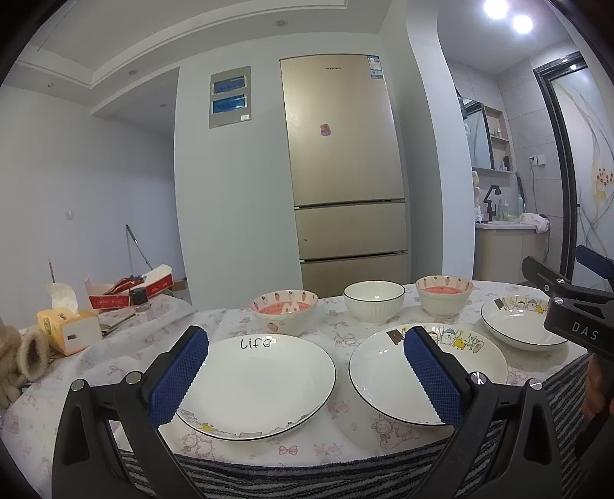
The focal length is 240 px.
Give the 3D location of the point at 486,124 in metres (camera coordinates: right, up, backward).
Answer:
(1.525, 1.150, -1.313)

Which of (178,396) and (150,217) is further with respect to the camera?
(150,217)

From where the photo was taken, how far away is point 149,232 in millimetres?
2745

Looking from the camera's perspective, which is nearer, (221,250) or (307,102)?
(307,102)

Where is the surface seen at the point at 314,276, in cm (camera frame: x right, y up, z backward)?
(3.2, -8.0, -111.8)

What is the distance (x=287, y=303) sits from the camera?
47.3cm

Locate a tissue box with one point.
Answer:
(70, 326)

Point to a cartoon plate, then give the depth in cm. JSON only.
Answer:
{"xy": [383, 376], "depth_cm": 26.4}

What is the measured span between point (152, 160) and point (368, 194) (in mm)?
3264

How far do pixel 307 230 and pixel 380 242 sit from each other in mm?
350

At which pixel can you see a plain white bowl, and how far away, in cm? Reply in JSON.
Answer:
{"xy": [375, 301], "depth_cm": 37.4}

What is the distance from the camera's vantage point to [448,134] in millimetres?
1013

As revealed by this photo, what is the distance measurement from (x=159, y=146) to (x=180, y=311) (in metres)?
3.58

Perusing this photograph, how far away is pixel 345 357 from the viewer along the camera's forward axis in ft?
1.08

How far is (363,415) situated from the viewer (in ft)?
0.70

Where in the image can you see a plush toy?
(19, 357)

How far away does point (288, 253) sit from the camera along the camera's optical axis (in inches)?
65.31

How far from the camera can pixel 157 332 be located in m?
0.38

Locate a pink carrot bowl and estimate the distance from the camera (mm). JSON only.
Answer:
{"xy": [286, 314], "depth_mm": 365}

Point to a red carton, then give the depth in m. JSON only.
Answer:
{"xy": [130, 291], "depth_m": 0.382}

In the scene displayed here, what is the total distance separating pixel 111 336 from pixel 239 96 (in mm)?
1750

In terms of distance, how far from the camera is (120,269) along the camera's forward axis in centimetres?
216.8

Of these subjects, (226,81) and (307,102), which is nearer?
(307,102)
